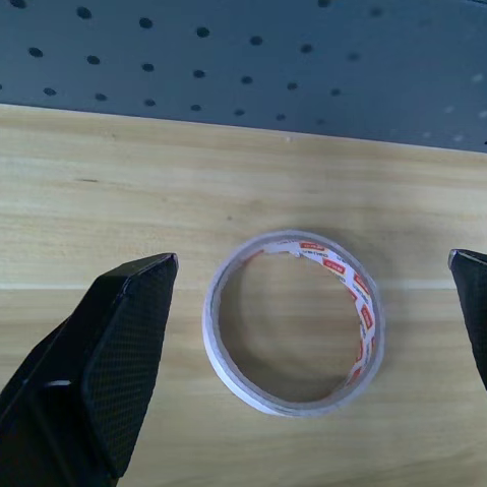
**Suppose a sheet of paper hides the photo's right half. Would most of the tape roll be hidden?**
yes

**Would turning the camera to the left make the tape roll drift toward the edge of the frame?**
yes

